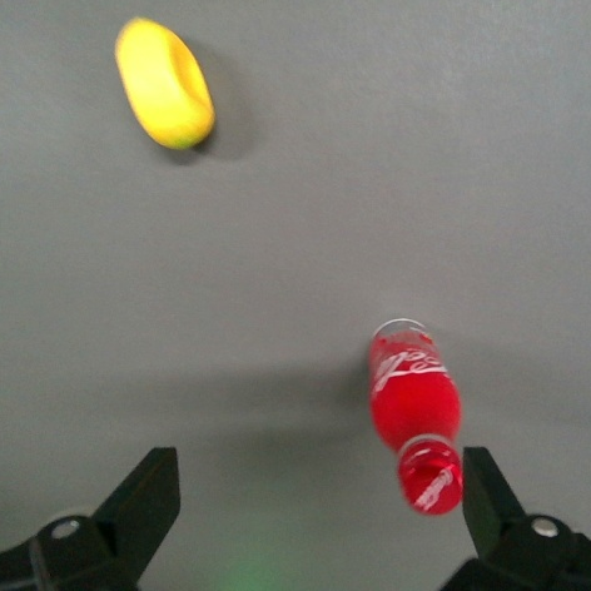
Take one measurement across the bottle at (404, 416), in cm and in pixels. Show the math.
Real size ≈ 4.3 cm
Edge pixels: (374, 418), (460, 415)
Size in pixels = √((460 − 374)² + (418 − 415)²) = 86 px
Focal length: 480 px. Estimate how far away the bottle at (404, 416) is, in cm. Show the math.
Distance from the camera = focal length × real size ÷ size in pixels = 480 × 4.3 ÷ 86 = 24.0 cm
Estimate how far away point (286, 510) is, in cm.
40.6
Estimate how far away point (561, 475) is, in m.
0.40
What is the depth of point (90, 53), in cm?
33.6
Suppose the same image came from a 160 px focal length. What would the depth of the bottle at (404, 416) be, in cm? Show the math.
Distance from the camera = focal length × real size ÷ size in pixels = 160 × 4.3 ÷ 86 = 8.0 cm
